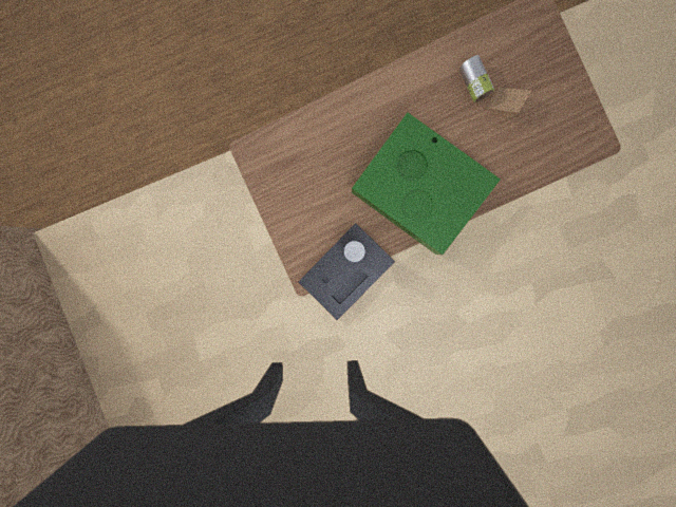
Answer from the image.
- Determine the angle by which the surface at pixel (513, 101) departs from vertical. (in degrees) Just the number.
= 56
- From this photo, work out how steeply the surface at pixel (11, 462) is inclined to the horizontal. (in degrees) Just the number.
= 90
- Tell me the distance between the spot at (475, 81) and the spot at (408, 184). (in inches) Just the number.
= 8
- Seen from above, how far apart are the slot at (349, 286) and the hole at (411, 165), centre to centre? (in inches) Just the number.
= 9
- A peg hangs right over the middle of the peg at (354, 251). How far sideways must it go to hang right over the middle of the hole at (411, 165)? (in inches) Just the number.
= 7
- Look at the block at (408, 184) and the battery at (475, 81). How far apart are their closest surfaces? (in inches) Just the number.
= 4
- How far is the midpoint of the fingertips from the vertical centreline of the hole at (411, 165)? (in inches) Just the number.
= 9
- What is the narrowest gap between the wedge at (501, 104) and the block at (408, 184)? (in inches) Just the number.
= 4
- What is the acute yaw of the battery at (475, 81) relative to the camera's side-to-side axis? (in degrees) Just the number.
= 66
